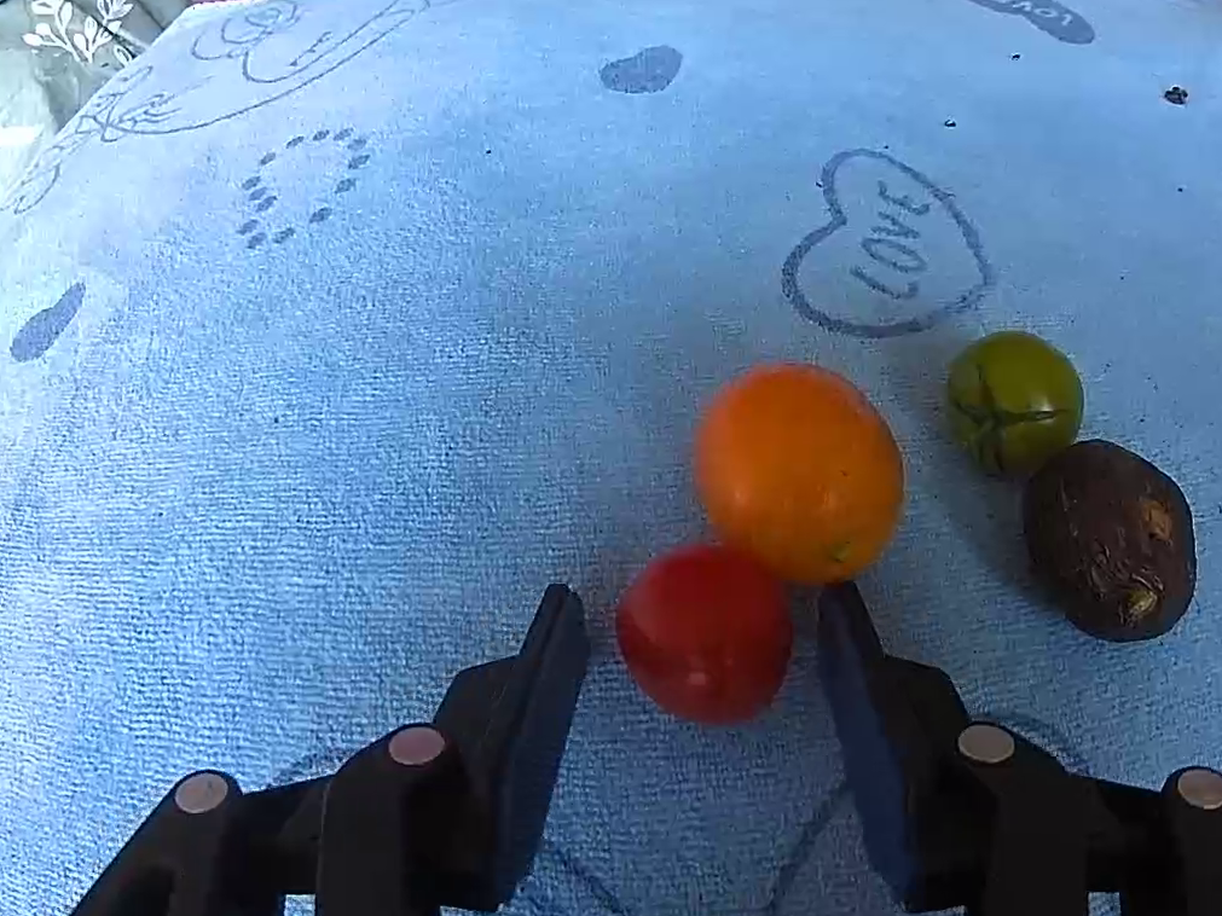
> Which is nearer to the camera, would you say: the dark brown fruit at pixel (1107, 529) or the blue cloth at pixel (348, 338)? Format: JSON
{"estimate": "dark brown fruit"}
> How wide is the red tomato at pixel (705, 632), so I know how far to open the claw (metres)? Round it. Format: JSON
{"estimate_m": 0.03}
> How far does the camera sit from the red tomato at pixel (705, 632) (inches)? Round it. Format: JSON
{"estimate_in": 4}
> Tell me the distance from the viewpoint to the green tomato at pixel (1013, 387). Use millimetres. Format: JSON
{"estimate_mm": 135}
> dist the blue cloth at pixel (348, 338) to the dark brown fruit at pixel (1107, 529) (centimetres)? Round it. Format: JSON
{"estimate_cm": 17}
